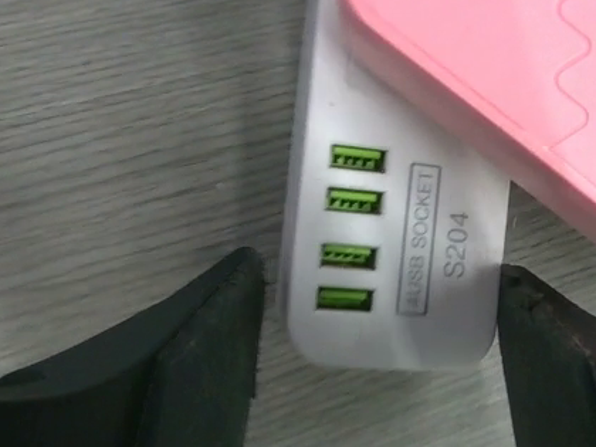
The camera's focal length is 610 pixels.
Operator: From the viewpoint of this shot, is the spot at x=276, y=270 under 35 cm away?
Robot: Yep
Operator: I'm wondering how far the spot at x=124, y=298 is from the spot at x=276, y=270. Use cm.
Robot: 3.8 cm
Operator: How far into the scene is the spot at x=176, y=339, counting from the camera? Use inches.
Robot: 3.9 in
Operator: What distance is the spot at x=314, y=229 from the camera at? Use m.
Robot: 0.127 m
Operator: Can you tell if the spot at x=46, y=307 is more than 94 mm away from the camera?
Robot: Yep
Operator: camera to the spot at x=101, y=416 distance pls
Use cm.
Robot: 7.1 cm
